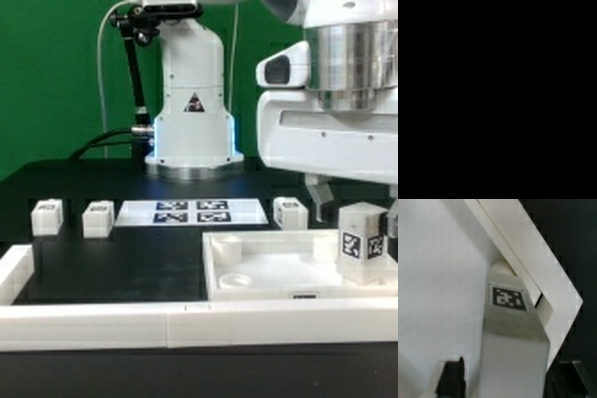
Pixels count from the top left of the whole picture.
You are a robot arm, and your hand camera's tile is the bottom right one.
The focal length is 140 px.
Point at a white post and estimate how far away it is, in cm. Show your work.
Location: (511, 346)
Endpoints: (483, 328), (547, 336)
Size in the image = √((547 - 483)² + (336 - 328)²) = 64 px
Physical size ≈ 2.9 cm
Depth = focal length × physical size / size in the image = 140 × 2.9 / 64 = 6.3 cm
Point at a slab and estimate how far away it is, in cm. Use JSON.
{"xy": [434, 279], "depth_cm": 14.9}
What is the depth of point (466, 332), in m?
0.160
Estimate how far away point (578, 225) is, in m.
0.147
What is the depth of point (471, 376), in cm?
16.9
